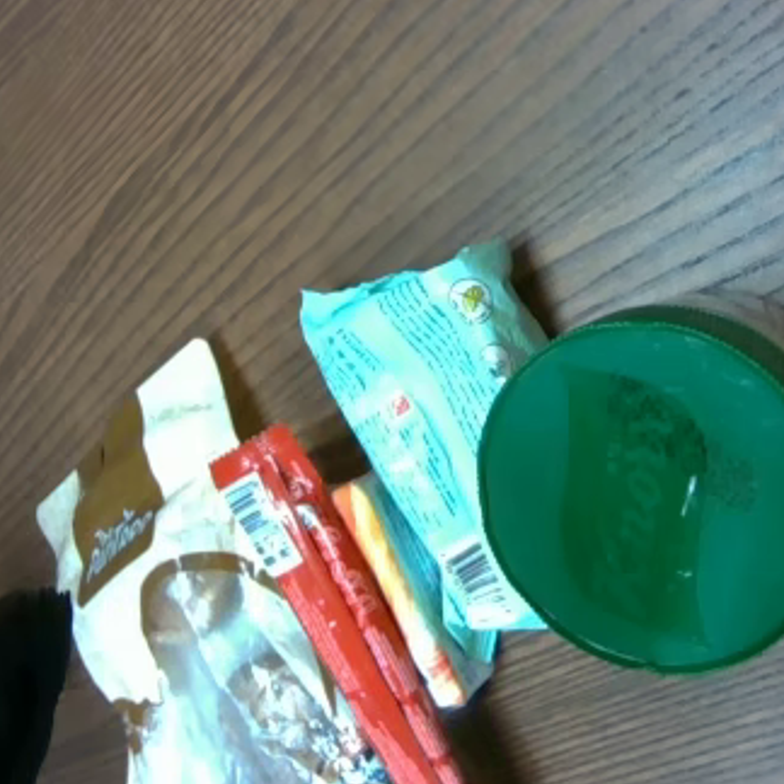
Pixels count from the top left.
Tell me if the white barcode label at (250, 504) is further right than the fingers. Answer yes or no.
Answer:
No.
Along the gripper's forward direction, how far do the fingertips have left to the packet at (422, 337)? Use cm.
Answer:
~13.3 cm.
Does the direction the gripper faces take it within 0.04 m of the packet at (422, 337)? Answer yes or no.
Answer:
Yes.
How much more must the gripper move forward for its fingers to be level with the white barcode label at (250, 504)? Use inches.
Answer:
~5.2 in.
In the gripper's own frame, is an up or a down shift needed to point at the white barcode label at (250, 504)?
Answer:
Down.
